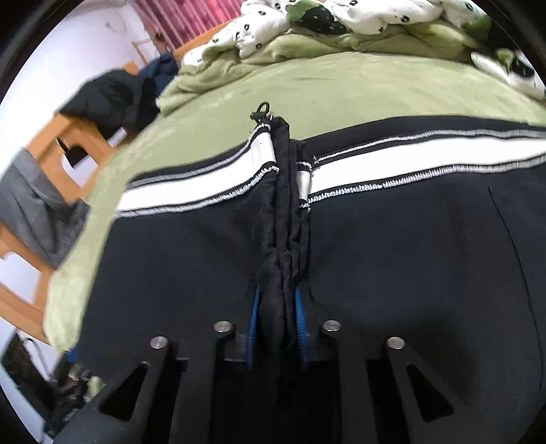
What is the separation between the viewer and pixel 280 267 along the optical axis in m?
0.117

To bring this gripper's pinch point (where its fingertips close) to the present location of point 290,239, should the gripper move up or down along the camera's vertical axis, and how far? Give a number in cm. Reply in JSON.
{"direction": "up", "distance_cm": 3.2}

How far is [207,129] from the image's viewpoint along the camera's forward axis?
348mm

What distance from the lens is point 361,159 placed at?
142 millimetres

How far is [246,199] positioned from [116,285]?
15.5 cm

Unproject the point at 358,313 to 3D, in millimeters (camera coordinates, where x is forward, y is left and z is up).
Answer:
(99, -43, -42)

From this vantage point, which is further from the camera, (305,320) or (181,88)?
(181,88)

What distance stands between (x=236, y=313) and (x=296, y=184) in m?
0.093

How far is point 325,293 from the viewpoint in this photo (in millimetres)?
112

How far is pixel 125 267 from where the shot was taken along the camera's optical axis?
0.538 ft

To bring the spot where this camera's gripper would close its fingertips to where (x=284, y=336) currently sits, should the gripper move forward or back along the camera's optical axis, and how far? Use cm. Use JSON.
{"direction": "back", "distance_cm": 3.2}

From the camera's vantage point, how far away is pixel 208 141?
30.8 cm

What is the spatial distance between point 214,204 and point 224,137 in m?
0.179

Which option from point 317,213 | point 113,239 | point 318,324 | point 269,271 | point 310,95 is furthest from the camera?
point 310,95

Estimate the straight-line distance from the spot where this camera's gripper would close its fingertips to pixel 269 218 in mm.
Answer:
46

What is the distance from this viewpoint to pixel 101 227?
0.332 m

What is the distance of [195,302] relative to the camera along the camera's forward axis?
132 millimetres

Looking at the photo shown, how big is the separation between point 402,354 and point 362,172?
0.393 ft

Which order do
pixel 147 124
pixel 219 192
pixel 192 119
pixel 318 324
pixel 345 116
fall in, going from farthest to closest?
pixel 147 124
pixel 192 119
pixel 345 116
pixel 219 192
pixel 318 324

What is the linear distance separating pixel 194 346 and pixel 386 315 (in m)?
0.091

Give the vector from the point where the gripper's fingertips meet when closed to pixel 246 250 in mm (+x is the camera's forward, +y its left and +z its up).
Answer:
(10, 21, 24)

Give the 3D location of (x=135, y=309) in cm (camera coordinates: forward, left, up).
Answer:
(13.9, 11.8, -6.5)

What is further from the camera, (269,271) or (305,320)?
(269,271)

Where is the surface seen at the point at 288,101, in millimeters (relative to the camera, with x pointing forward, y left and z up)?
(291, -19, 209)

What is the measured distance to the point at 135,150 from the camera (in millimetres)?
581

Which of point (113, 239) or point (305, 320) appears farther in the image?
point (113, 239)

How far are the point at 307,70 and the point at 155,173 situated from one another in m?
0.406
